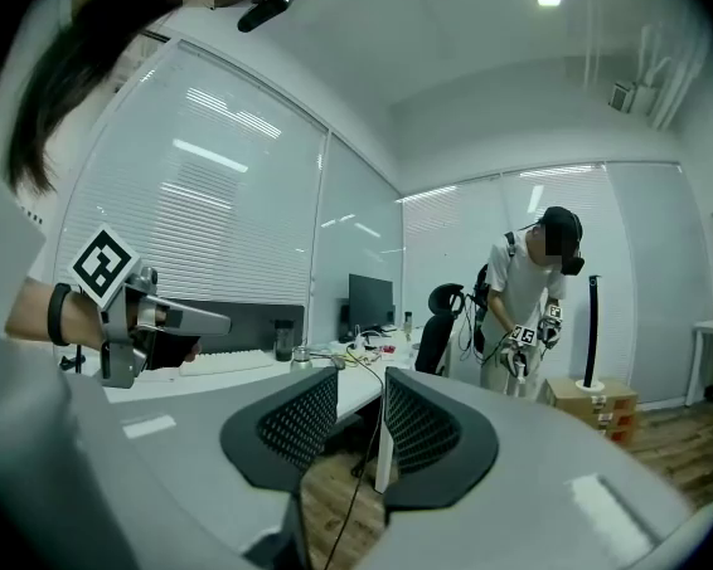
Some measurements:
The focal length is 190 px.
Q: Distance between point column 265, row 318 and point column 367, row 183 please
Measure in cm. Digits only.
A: 148
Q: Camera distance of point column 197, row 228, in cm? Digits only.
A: 67
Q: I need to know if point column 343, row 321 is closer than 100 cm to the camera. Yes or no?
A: no
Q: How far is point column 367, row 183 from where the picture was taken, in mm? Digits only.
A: 1658
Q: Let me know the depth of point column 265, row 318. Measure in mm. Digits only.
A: 881
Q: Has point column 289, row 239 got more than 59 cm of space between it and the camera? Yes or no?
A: yes
